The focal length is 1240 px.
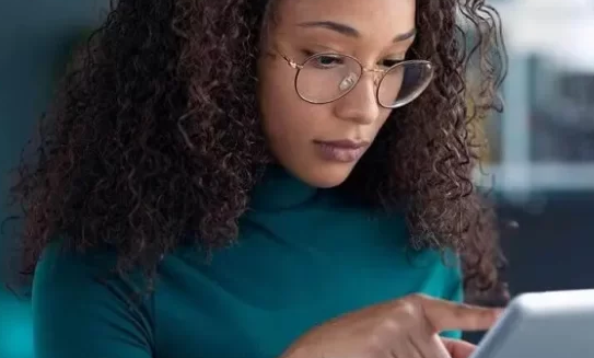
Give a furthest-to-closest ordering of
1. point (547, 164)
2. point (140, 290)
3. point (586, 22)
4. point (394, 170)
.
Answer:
point (547, 164) > point (586, 22) > point (394, 170) > point (140, 290)

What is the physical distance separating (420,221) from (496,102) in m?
0.18

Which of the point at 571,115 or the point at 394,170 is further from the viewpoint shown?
the point at 571,115

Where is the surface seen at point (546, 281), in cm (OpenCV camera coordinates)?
(84, 35, 416)

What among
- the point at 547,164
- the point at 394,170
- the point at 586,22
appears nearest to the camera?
the point at 394,170

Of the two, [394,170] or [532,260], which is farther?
[532,260]

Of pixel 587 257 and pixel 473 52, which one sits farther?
pixel 587 257

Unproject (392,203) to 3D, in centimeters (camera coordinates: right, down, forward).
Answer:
(10, 2, 126)

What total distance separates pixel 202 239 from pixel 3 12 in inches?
163

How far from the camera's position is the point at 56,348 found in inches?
40.1

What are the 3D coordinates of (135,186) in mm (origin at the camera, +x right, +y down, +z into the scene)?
(-141, 7, 1082)

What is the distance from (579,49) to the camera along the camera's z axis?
12.2ft

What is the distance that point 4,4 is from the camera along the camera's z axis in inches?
199

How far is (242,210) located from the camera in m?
1.11

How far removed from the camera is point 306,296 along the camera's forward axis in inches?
45.8

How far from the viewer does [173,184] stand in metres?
1.10

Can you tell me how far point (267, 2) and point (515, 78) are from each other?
348 centimetres

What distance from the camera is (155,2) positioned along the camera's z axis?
1112 mm

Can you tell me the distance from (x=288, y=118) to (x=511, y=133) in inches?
133

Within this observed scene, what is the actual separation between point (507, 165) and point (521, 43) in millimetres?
792

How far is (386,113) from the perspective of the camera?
1135 mm

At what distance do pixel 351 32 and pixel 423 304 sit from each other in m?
0.32

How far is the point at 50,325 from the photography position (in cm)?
103
